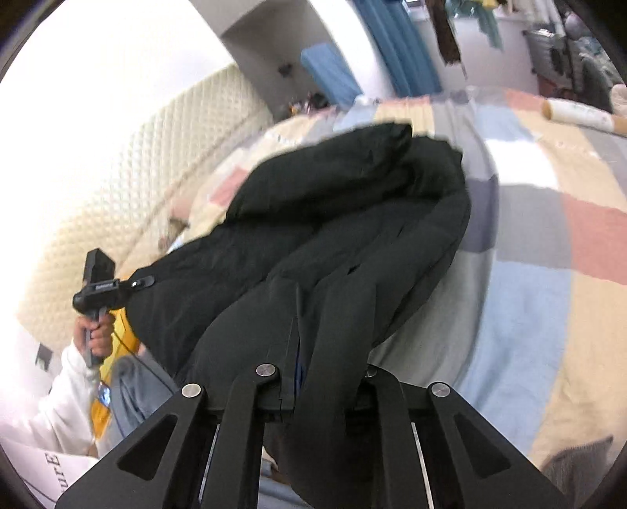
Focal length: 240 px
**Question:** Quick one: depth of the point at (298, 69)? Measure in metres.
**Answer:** 1.257 metres

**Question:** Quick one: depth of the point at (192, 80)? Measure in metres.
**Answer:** 0.938 metres

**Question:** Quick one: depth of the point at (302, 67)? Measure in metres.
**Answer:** 1.230 metres

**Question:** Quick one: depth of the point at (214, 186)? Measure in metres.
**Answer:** 0.853 metres

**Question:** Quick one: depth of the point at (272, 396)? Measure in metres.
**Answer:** 0.071 metres

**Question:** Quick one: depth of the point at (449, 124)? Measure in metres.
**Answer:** 0.512 metres

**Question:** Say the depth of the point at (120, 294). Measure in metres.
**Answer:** 0.322 metres

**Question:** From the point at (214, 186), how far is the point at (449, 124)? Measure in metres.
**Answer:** 0.842 metres

